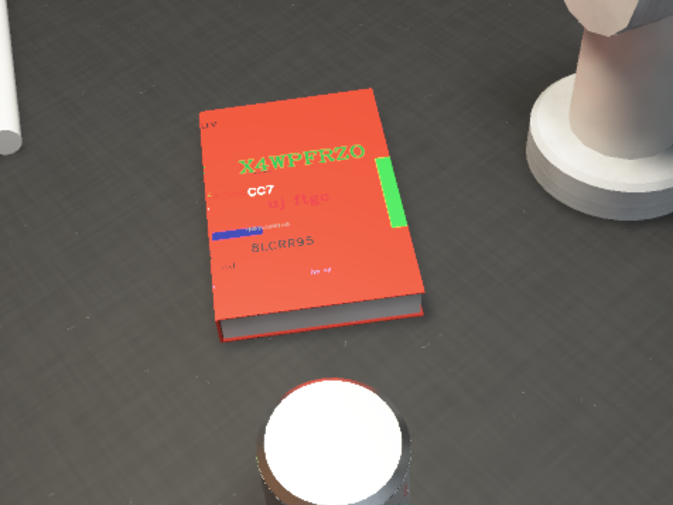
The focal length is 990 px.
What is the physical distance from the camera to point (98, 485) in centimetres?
54.8

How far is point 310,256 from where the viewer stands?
0.61 m

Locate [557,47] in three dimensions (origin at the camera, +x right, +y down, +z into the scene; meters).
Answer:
(0.168, -0.157, 0.762)

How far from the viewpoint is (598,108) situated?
2.029ft

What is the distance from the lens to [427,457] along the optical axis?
1.817 ft

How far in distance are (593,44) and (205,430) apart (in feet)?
1.05

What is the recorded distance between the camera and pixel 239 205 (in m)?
0.64

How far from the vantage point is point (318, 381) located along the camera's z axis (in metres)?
0.45

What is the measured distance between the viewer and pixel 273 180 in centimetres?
65.4

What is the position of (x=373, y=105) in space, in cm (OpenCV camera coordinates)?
(2.6, -10.4, 69.5)

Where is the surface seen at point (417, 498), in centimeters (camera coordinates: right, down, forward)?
(4.2, 13.0, 53.9)

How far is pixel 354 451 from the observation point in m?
0.42

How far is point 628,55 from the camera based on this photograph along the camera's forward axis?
577 mm
